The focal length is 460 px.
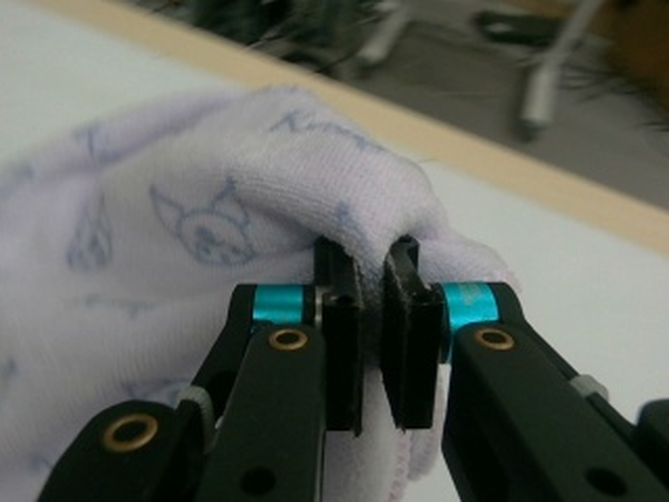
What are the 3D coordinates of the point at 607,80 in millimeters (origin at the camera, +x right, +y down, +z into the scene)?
(1109, -694, 1886)

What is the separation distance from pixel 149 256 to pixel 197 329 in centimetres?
3.0

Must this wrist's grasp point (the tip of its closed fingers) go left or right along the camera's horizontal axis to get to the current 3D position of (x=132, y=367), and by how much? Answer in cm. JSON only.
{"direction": "left", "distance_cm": 5.5}

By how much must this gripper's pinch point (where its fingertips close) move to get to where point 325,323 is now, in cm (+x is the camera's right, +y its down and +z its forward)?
(-0.6, 0.6, -3.2)

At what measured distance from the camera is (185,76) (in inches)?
12.01

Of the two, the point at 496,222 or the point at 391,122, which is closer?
the point at 496,222

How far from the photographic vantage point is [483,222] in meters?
0.276

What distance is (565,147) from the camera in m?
1.535

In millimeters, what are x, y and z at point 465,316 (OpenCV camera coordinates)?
(23, 12, 81)

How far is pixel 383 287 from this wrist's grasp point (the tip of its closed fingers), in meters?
0.020

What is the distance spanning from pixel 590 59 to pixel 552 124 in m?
0.626

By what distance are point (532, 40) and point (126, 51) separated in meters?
2.020

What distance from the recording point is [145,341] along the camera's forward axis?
114 mm

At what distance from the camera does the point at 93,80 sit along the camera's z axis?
28.5 cm

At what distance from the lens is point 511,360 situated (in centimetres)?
6.7

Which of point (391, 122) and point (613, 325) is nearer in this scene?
point (613, 325)

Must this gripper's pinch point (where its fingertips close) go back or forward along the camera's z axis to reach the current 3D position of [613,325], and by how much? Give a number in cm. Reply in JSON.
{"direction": "forward", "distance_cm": 13.5}

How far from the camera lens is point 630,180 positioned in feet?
4.871

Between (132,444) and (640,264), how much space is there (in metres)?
0.310

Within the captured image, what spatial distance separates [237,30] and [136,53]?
1.370 meters

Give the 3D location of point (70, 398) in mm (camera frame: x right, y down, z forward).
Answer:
(-68, 38, 113)

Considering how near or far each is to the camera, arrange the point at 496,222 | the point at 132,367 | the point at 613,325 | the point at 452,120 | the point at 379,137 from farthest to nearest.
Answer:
1. the point at 452,120
2. the point at 379,137
3. the point at 496,222
4. the point at 613,325
5. the point at 132,367

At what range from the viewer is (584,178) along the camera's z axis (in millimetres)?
1450

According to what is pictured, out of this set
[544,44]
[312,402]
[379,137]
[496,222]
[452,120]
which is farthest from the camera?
[544,44]

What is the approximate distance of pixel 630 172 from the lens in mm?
1517

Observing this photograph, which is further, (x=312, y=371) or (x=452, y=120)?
(x=452, y=120)

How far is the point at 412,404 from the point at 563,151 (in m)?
1.648
